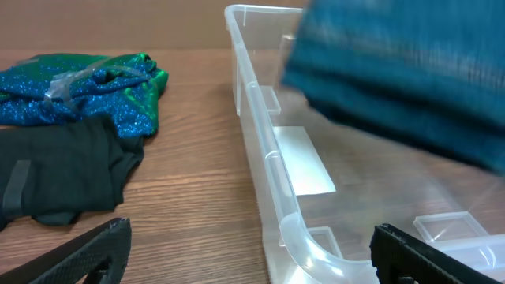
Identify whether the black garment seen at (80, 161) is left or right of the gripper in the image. Left.
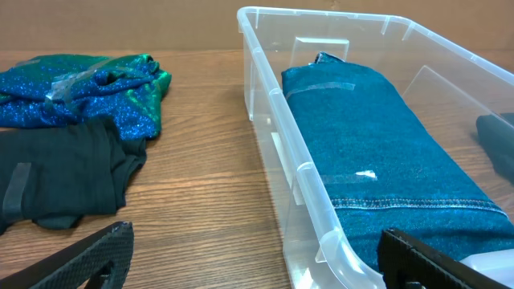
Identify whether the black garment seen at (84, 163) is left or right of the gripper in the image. Left.
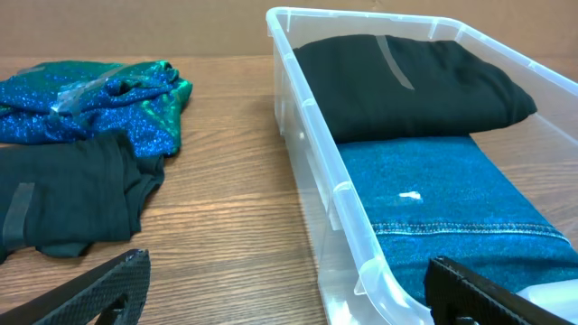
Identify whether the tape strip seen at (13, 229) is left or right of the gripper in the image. Left.
